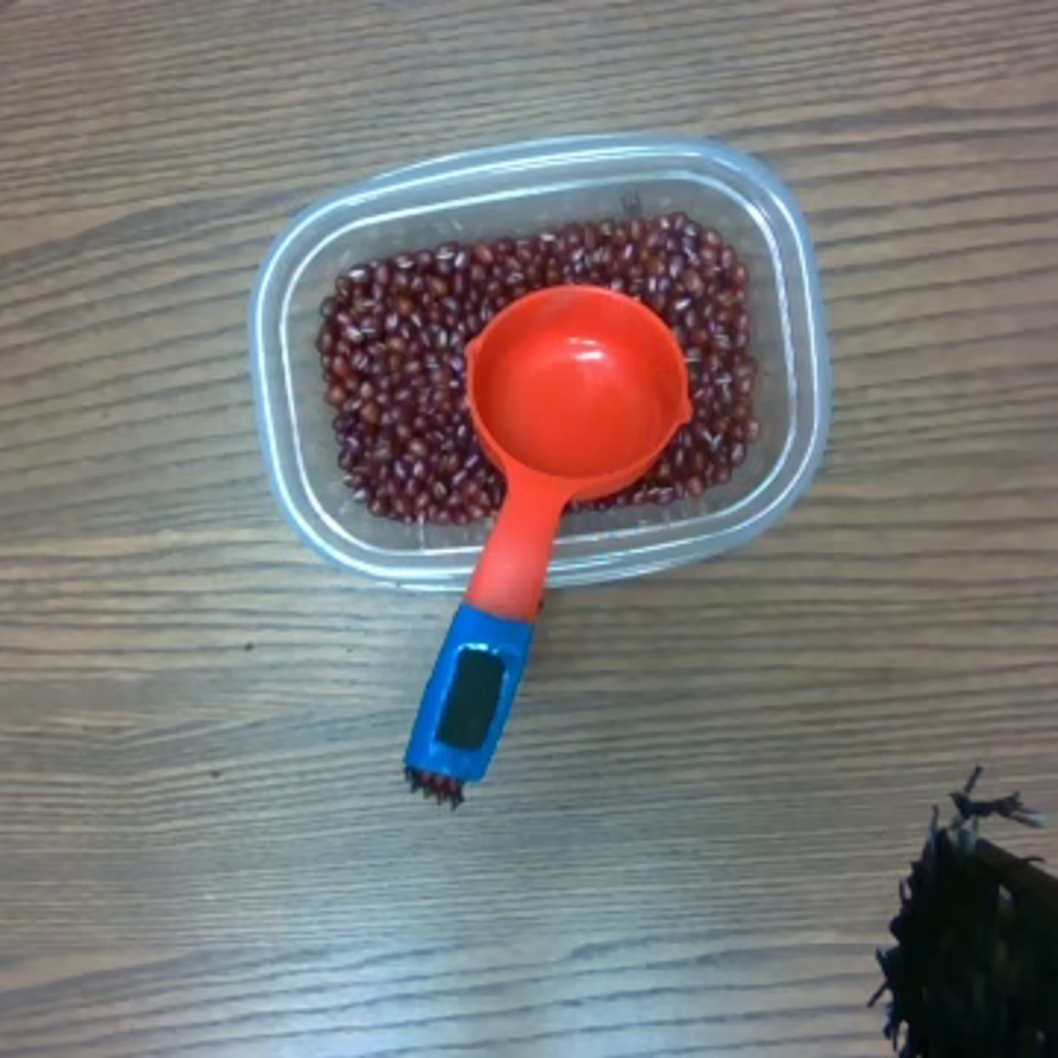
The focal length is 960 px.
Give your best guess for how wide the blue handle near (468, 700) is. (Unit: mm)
22 mm
